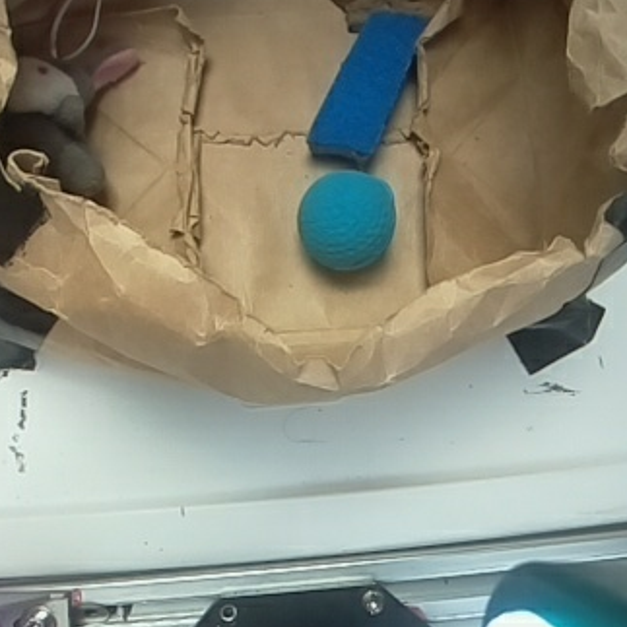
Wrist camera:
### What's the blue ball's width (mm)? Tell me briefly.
I'd estimate 40 mm.

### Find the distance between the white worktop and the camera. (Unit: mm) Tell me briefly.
Its depth is about 278 mm.

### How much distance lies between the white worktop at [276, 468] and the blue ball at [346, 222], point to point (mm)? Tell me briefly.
107 mm or so.

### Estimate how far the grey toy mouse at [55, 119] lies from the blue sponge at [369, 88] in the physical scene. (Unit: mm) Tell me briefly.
It's about 133 mm.

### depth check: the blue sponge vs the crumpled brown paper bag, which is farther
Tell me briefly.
the blue sponge

